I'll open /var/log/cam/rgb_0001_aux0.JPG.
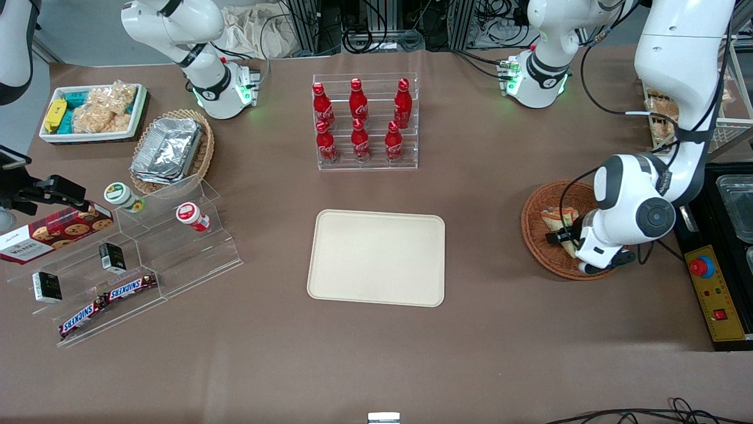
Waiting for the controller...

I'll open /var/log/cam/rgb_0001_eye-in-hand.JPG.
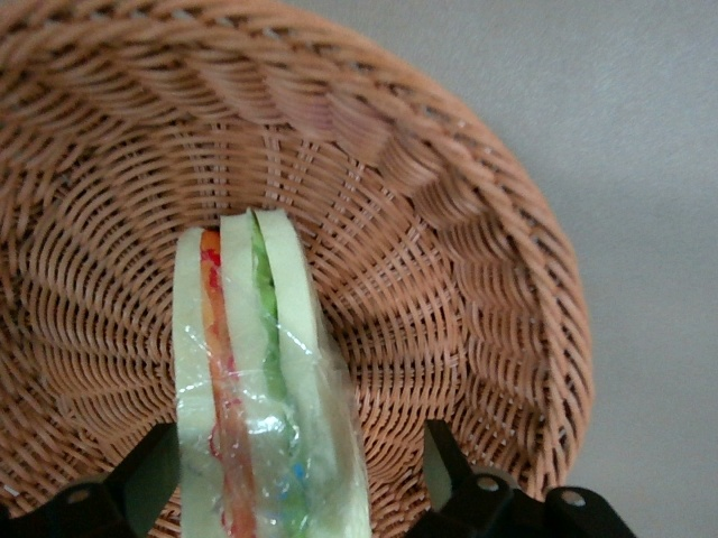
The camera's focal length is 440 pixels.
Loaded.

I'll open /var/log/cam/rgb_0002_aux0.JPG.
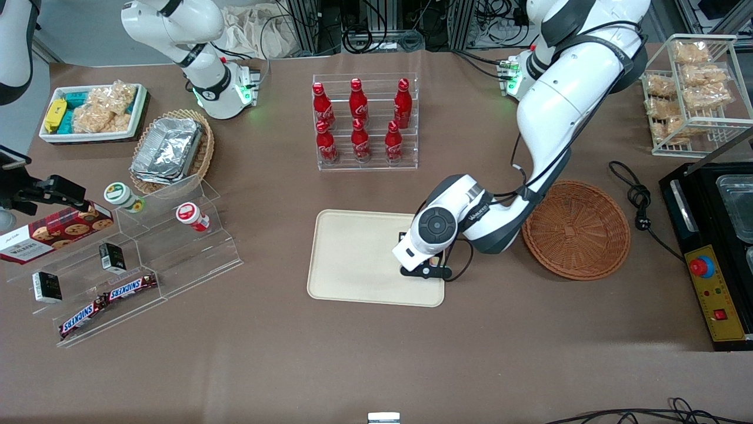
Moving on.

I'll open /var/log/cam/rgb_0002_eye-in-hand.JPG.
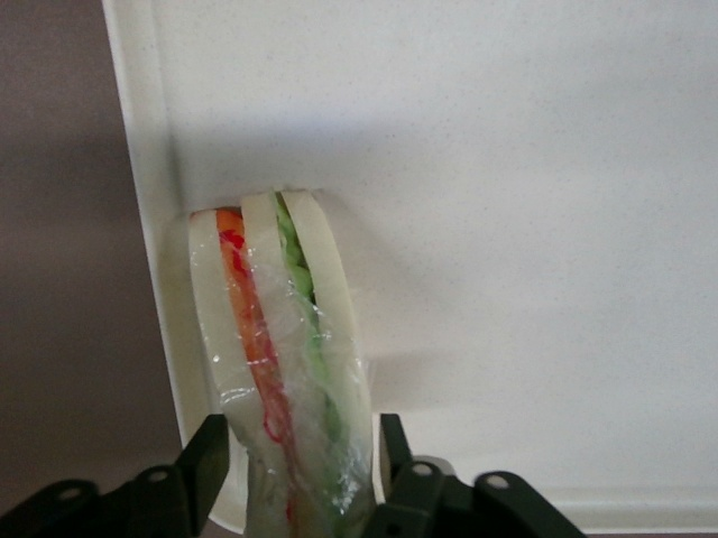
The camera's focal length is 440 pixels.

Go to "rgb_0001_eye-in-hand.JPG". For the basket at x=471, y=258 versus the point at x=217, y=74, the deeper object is the basket at x=471, y=258.
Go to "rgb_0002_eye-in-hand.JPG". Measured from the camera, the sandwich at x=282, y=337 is 14 cm away.
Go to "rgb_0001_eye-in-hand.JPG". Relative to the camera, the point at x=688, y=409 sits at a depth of 23 cm.
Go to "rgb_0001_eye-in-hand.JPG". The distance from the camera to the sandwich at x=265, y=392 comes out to 14 cm.
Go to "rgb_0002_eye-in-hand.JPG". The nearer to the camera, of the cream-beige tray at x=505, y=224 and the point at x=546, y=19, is the point at x=546, y=19.
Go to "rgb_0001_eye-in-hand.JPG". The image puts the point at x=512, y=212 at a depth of 13 cm.
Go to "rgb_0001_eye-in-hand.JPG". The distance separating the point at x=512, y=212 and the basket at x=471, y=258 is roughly 4 cm.
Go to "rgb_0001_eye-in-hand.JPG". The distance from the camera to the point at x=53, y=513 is 10 cm.
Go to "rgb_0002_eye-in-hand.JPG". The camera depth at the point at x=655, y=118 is 16 cm.
